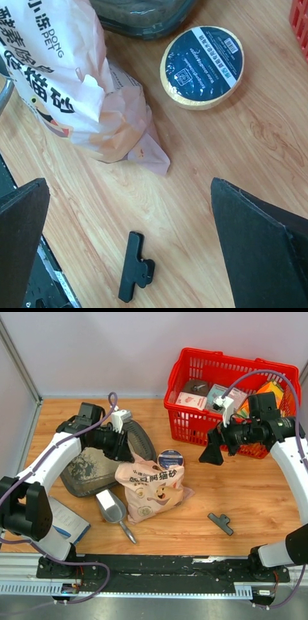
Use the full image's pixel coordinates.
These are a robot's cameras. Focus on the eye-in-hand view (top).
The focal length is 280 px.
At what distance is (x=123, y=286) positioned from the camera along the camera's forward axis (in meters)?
0.40

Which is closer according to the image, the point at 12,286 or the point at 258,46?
the point at 12,286

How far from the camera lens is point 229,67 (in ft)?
1.14

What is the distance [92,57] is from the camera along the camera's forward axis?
259mm

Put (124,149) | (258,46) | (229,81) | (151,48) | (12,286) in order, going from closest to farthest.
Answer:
(12,286), (124,149), (229,81), (258,46), (151,48)

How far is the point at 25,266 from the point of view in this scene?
0.11 m

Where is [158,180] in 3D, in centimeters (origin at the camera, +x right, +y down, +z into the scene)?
(0.5, 3.8, 40.1)

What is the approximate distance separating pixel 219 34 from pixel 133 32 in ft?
0.35

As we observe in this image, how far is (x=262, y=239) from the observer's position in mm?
95

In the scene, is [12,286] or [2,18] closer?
[12,286]

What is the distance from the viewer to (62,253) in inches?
16.83

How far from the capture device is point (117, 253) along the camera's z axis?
0.41 meters

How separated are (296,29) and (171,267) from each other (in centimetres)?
34.6

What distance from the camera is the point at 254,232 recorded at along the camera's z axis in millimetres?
100

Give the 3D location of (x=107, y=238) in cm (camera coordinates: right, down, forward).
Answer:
(-7.1, 12.9, 41.3)

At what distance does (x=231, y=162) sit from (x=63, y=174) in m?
0.26

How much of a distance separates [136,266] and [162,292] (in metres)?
0.05
